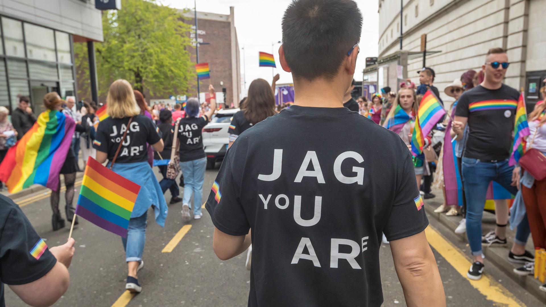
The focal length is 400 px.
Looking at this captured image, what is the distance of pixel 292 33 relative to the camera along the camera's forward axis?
1377 mm

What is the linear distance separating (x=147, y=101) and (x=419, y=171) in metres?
50.1

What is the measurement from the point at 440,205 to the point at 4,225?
6244mm

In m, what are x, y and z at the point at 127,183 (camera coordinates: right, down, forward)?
(-1.25, 0.25, 3.42)

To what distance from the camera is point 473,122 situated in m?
3.99

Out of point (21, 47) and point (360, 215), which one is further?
point (21, 47)

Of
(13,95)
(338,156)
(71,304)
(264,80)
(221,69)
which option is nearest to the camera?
(338,156)

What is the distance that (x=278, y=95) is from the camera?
61.7ft

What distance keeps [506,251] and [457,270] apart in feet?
2.02

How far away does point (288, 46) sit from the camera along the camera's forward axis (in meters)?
1.40

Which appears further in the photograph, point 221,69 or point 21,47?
point 221,69

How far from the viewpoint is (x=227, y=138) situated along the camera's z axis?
11.4 m

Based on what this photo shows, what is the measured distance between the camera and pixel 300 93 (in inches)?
55.9

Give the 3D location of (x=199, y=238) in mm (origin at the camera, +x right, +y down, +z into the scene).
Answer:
(-1023, 1177, 5555)

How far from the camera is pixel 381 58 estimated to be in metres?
18.2

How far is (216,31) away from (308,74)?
6479 centimetres

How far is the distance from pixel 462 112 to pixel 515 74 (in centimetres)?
1212

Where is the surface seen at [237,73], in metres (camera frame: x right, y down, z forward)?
(-5.93, -13.46, 66.88)

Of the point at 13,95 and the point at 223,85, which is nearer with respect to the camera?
the point at 13,95

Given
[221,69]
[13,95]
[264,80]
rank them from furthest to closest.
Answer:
[221,69]
[13,95]
[264,80]

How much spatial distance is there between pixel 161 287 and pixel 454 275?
3.00 metres

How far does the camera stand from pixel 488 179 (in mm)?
3924

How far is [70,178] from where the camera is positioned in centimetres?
621
